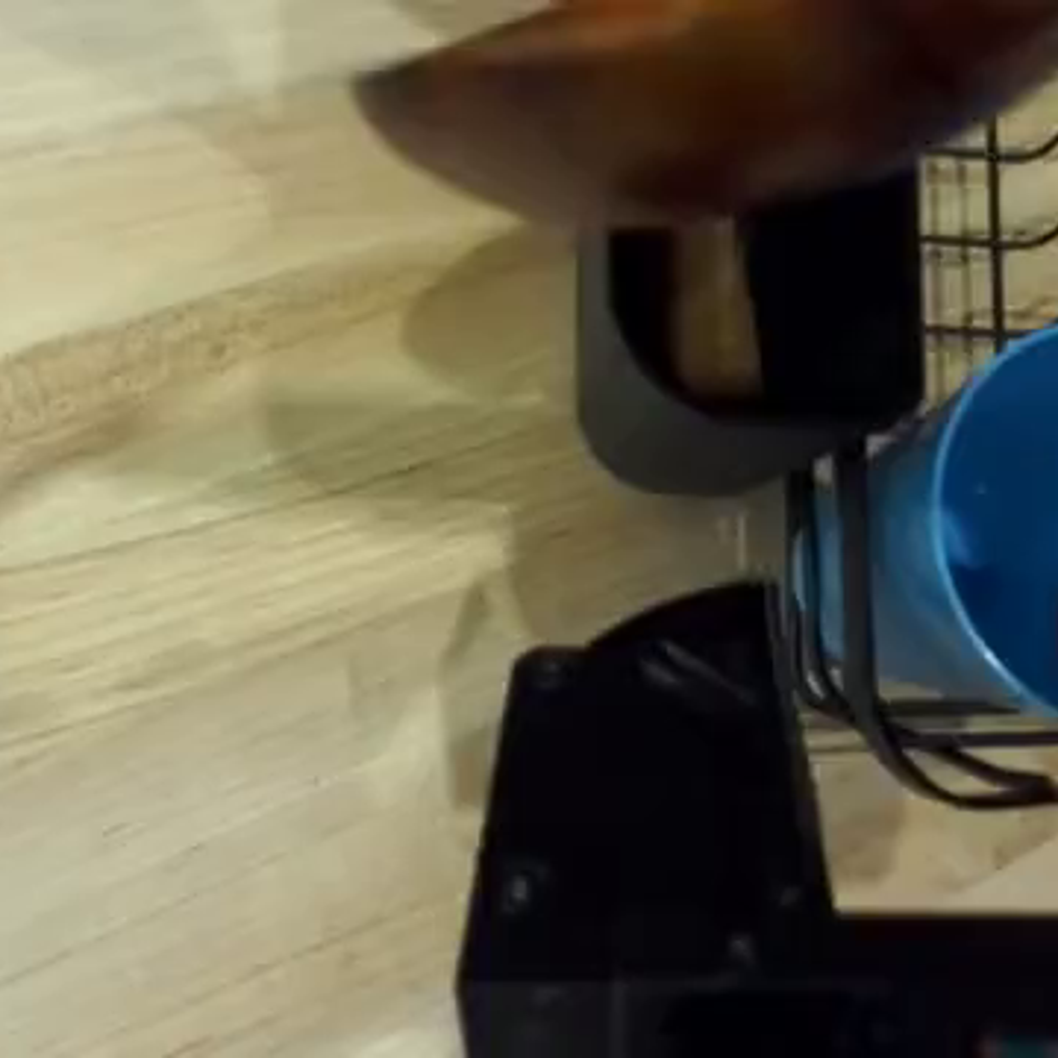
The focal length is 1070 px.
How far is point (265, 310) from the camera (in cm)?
27.7
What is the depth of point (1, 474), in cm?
25.5
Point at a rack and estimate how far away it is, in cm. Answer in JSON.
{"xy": [956, 747], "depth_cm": 30.9}
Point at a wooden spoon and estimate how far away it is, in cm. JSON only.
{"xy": [621, 107], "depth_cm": 6.2}
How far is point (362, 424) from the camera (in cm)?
28.0
